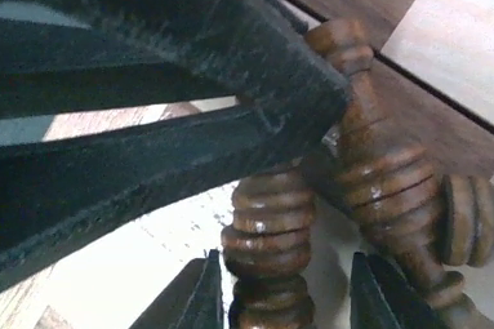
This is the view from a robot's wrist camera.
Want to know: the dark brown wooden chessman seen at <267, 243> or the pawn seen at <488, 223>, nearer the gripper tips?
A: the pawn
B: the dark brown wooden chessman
B: the dark brown wooden chessman
